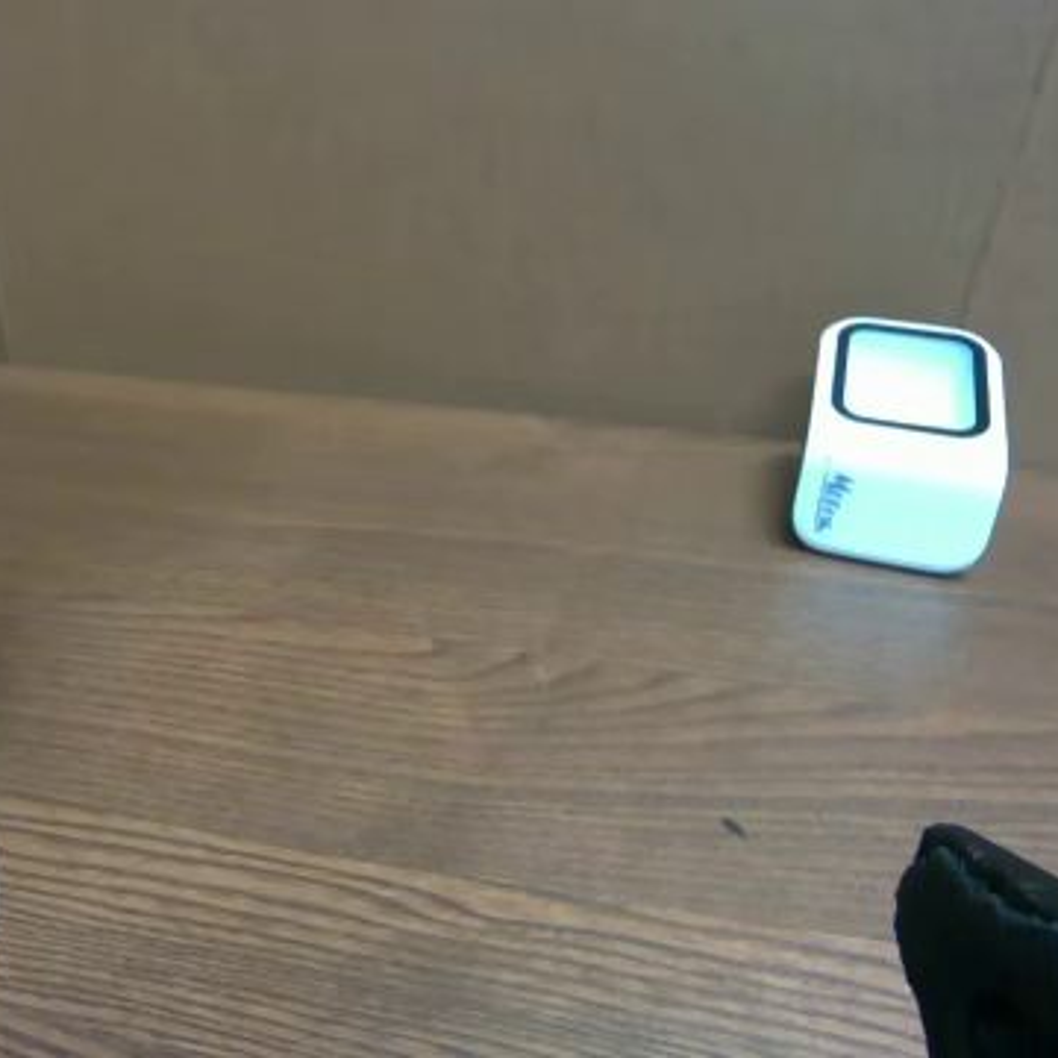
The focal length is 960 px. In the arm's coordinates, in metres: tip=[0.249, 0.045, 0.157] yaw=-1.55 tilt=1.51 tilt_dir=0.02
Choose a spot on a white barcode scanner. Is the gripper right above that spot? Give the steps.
White barcode scanner: at (903, 445)
Where the gripper would land: below the picture
Offset right in the picture ≈ 0.221 m
Offset up in the picture ≈ 0.341 m
Picture right, in the arm's axes = (cos(yaw), sin(yaw)) = (cos(-1.55), sin(-1.55)) = (0.021, -1.000)
Picture up, in the arm's axes = (-sin(yaw), cos(yaw)) = (1.000, 0.021)
Move = offset right × picture right + offset up × picture up = 0.221 × (0.021, -1.000) + 0.341 × (1.000, 0.021) = (0.346, -0.214) m
Target = tip + move = (0.249, 0.045) + (0.346, -0.214) = (0.595, -0.169) m
Distance to move = √(0.346² + (-0.214)²) = 0.407 m
Lined up (within 0.02 m)? 0.407 ≥ 0.02, so no
